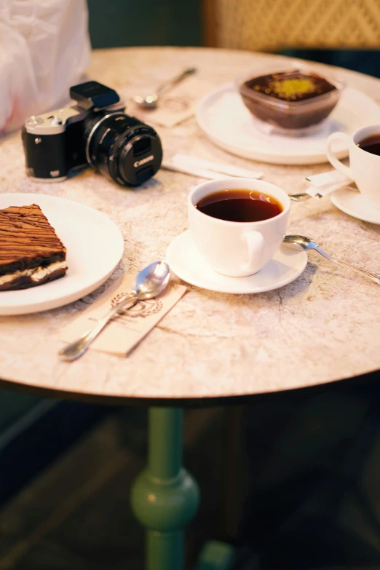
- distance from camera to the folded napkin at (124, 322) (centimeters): 84.9
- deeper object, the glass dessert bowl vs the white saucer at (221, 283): glass dessert bowl
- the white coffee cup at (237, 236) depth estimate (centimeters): 84.2
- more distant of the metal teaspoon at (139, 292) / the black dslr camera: black dslr camera
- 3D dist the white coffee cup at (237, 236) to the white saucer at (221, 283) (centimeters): 5.7
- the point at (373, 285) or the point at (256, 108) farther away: point at (256, 108)
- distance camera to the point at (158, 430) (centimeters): 104.3
